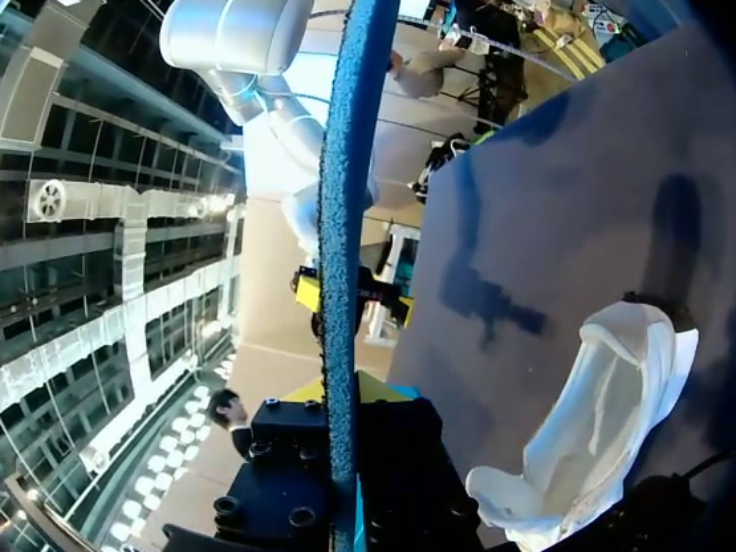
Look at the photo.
please estimate depth for point (296,214)
Report lengths in mm.
484
please estimate depth for point (459,215)
Report lengths in mm.
656
please estimate depth for point (279,339)
Report lengths in mm.
2676
please estimate depth for point (554,312)
Report lengths in mm.
295
please estimate depth for point (544,439)
Report lengths in mm.
154
please estimate depth for point (251,365)
Report lengths in mm.
2510
